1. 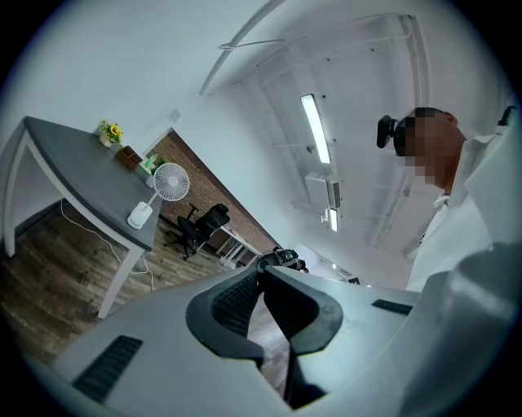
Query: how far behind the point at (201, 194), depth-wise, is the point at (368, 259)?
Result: approx. 104 centimetres
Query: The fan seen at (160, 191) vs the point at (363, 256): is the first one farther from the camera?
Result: no
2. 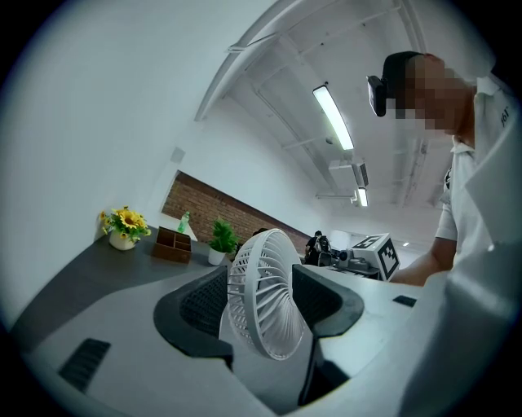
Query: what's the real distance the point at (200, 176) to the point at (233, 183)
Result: approx. 61 centimetres
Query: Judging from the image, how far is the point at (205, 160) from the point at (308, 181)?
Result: approx. 307 centimetres
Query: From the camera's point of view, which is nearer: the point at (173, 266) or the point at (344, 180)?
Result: the point at (173, 266)
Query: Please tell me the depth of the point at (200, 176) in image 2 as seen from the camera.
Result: approx. 186 centimetres
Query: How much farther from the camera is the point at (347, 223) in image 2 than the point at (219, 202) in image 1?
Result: 168 centimetres
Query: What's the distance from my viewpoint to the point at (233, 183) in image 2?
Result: approx. 224 centimetres
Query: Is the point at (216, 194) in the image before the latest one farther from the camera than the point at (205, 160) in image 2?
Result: yes
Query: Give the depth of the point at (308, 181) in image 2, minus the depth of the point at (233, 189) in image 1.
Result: 82 centimetres
